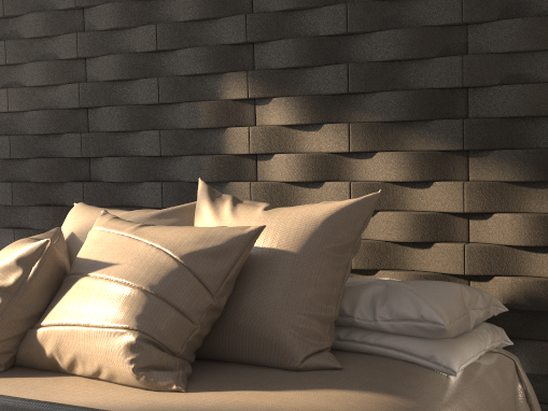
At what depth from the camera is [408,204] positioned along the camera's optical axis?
124 inches

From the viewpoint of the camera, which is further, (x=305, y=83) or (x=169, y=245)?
(x=305, y=83)

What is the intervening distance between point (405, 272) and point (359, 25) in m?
0.84

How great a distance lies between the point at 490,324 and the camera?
2.91 meters

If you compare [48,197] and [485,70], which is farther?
[48,197]

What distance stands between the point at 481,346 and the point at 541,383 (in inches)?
13.2

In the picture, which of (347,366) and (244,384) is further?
(347,366)

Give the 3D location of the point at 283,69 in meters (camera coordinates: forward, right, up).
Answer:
(3.34, 0.04, 0.48)

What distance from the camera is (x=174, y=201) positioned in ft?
11.8

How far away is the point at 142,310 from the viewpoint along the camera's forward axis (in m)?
2.42

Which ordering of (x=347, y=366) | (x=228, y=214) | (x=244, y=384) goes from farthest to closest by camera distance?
1. (x=228, y=214)
2. (x=347, y=366)
3. (x=244, y=384)

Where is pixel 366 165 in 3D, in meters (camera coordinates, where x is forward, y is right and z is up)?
(3.21, 0.31, 0.14)

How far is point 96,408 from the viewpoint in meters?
2.23

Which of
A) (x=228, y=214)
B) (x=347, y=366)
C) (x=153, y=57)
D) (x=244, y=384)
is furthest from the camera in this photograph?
(x=153, y=57)

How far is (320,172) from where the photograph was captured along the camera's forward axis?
328 cm

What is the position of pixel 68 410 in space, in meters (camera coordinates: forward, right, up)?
(2.12, -0.46, -0.46)

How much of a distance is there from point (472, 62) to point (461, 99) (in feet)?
0.42

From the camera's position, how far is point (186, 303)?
2.47m

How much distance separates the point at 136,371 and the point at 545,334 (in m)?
1.32

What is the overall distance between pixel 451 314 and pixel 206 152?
127cm

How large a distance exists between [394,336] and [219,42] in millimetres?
1361

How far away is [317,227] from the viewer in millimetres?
2649

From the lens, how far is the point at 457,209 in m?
3.02
